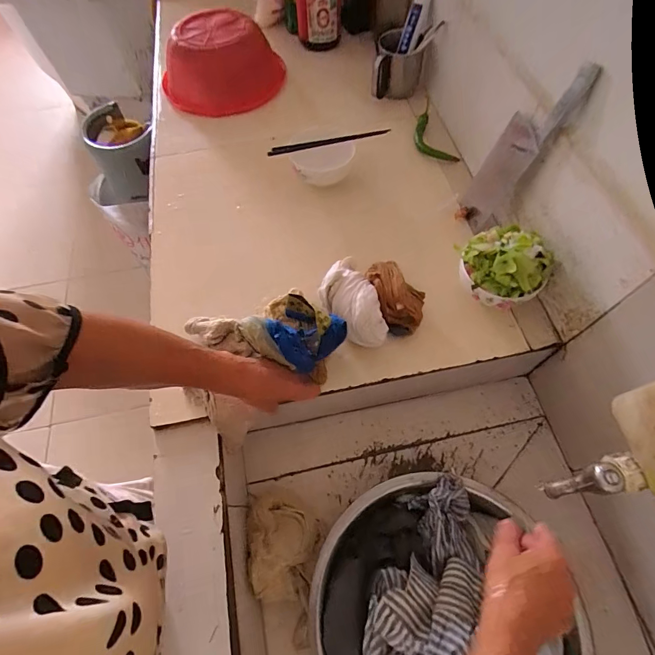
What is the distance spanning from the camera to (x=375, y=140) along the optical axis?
738 millimetres

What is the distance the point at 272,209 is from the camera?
2.534 feet

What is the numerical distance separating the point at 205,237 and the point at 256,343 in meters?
0.368

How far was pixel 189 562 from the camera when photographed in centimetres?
49.1

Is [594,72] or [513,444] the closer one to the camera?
[594,72]

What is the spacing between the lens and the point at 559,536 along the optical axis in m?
0.596

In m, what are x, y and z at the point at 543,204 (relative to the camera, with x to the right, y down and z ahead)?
(0.340, -0.193, 0.590)

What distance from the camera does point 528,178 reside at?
1.963 ft

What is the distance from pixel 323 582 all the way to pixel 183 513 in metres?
0.215

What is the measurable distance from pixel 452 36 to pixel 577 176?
20.59 inches

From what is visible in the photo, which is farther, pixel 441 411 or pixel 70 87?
pixel 70 87

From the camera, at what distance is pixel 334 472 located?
0.653m

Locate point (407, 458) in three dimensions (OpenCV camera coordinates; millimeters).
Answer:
(139, 230, 657)

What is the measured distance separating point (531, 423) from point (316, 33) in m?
1.077

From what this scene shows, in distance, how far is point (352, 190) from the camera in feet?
2.493

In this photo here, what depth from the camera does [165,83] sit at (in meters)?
1.105

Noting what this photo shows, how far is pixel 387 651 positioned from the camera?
457mm

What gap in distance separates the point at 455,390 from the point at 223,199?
58.8cm

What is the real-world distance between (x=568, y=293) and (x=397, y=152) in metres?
0.419

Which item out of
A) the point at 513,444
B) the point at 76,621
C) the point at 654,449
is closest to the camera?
the point at 76,621

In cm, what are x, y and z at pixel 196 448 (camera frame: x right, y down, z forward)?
(-19.4, 17.9, 55.5)

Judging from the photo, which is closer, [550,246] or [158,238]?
[550,246]

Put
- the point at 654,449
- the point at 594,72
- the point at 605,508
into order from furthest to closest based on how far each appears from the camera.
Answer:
the point at 605,508, the point at 594,72, the point at 654,449
